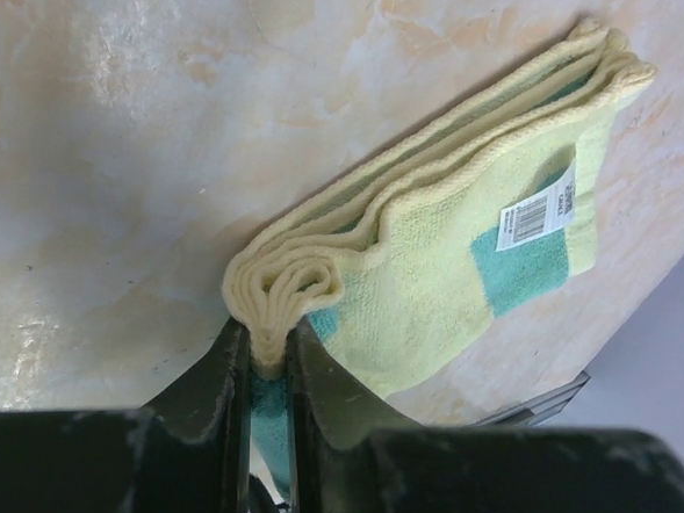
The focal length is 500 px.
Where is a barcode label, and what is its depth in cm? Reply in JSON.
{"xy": [537, 217], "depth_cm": 20.3}
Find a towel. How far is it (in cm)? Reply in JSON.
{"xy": [379, 261], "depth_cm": 15.6}
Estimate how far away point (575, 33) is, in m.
0.175
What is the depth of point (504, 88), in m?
0.167
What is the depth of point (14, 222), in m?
0.101
